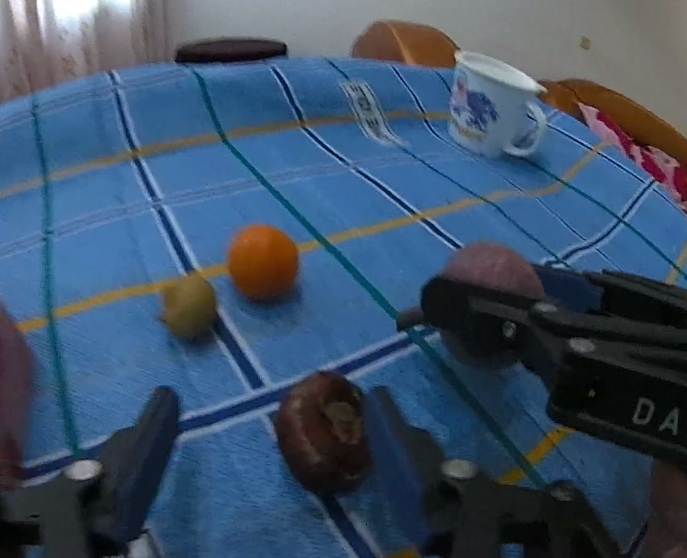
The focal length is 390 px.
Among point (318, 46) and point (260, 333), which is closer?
point (260, 333)

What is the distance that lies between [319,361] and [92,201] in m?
0.195

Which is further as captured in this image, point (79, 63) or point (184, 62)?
point (184, 62)

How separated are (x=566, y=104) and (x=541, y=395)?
256.3cm

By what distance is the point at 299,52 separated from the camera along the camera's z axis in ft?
6.907

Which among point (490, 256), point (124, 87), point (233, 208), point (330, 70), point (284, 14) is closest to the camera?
point (490, 256)

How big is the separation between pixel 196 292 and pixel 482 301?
0.366 ft

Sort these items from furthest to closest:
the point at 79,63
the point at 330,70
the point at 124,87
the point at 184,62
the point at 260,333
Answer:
the point at 184,62, the point at 79,63, the point at 330,70, the point at 124,87, the point at 260,333

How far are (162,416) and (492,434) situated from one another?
0.131 meters

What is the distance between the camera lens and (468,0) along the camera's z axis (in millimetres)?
1893

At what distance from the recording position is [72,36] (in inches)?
41.47

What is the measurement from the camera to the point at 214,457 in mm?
122

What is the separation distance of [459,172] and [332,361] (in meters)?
0.245

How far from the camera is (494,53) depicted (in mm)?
2130

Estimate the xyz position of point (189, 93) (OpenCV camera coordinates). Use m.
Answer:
(-0.129, -0.168, 0.294)

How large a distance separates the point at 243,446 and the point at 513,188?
0.321 metres

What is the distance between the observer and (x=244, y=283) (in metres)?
0.171

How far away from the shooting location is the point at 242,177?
0.265 m

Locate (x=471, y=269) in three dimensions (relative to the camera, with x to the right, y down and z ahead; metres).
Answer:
(0.048, -0.004, 0.137)

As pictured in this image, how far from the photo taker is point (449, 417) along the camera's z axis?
0.499ft

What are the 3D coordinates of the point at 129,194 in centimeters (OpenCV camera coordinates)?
(-14.6, -6.1, 23.3)

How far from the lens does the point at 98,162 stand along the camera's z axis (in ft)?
0.835

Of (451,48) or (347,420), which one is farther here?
(451,48)
